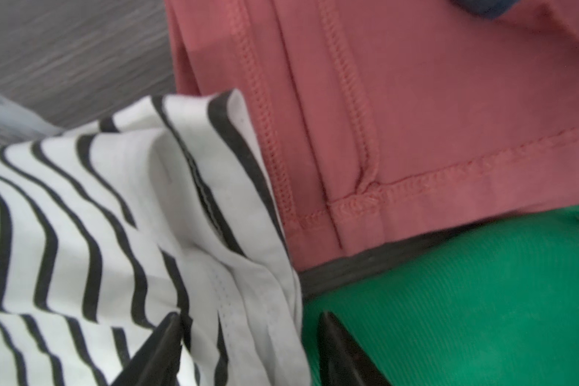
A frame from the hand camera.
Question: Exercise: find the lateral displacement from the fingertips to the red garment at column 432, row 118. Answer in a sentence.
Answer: The side offset from the fingertips to the red garment at column 432, row 118 works out to 0.059 m right.

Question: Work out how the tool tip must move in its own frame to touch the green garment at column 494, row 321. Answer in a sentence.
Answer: I can touch the green garment at column 494, row 321 with my fingertips by moving 0.084 m right, 0.006 m up and 0.003 m back.

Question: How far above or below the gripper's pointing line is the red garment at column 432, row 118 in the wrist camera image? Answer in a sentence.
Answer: In the tool frame, the up-or-down offset from the tool line to the red garment at column 432, row 118 is 0.068 m up.

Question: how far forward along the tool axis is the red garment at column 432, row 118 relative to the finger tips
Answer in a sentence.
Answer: The red garment at column 432, row 118 lies ahead of the gripper tips, along the gripper axis, by 0.023 m.

